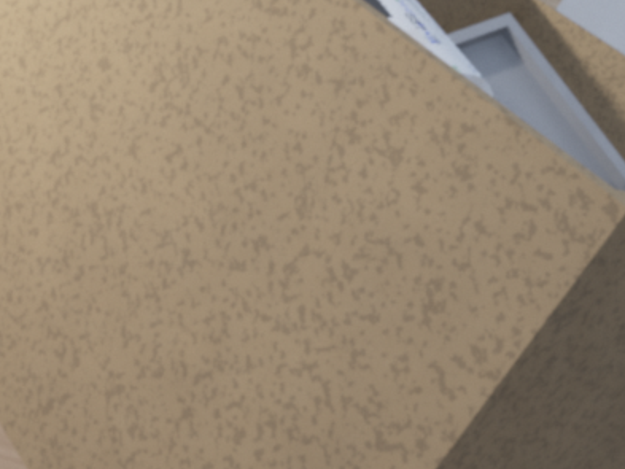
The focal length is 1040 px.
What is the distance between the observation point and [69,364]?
38.8cm

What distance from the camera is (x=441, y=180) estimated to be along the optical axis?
290mm

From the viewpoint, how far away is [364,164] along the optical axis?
1.005 feet

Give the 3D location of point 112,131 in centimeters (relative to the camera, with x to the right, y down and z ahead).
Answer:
(-7.4, -3.8, 37.9)

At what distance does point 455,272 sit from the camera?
286 mm

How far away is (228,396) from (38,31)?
0.174m

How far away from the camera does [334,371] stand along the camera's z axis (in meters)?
0.310

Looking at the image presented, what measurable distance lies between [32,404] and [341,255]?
15.9 centimetres

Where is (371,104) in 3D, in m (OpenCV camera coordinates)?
(0.017, -0.038, 0.306)

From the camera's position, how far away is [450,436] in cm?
28.5

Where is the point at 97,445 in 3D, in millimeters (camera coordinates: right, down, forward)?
(-77, 76, 376)

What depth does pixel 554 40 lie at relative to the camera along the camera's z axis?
69.8 centimetres

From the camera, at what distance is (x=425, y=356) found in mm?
291

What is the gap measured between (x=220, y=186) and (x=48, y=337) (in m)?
0.105

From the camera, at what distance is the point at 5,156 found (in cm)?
42.1

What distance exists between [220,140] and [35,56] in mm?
112
